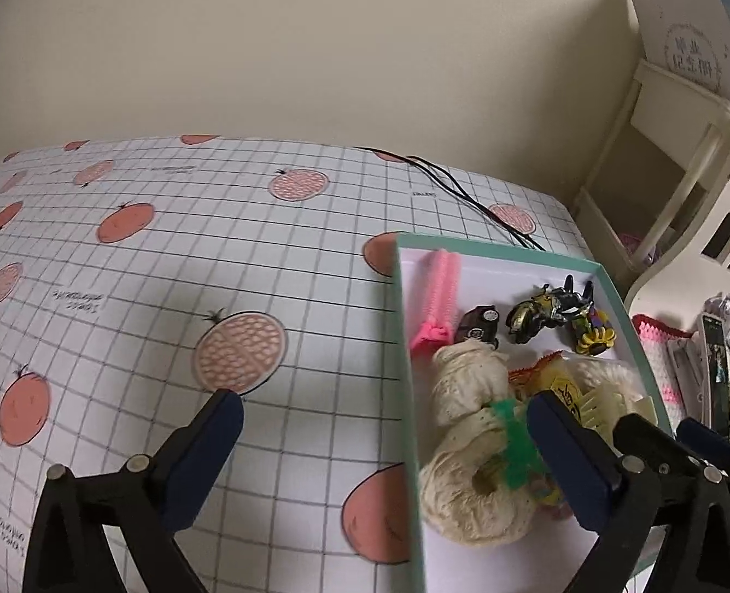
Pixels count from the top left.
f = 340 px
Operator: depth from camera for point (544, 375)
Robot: The camera is 0.202 meters from point (544, 375).
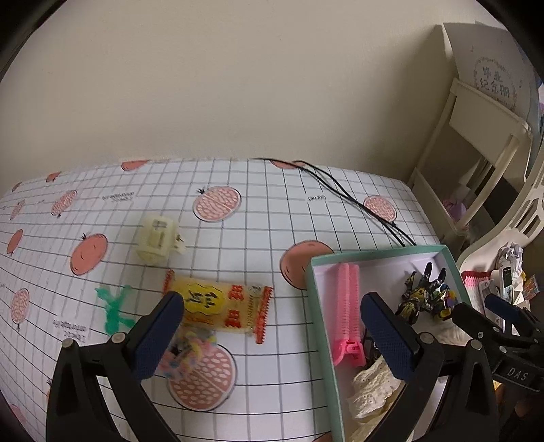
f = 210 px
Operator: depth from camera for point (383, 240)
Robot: The camera is 0.265 meters from point (383, 240).
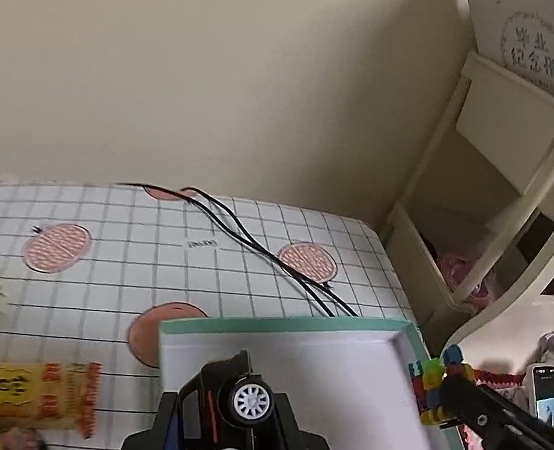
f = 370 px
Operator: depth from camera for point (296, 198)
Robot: The camera is 0.543 meters from point (296, 198).
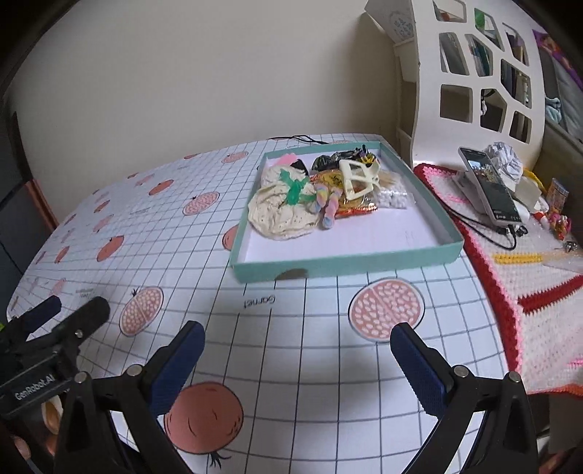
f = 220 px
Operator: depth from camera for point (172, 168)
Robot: The camera is 0.523 meters from point (172, 168).
